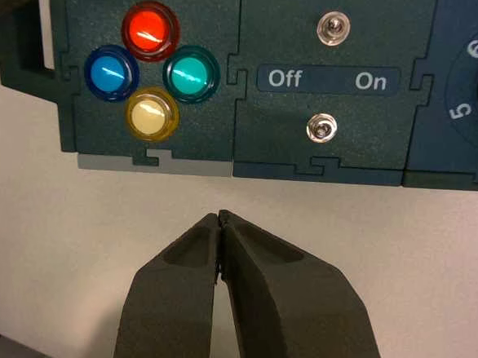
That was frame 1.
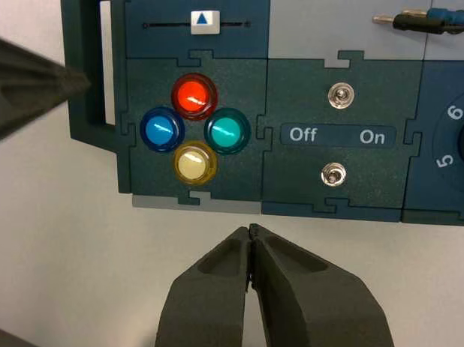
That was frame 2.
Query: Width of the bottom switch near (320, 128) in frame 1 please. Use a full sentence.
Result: The real-world width of the bottom switch near (320, 128) in frame 1 is close to 0.017 m.
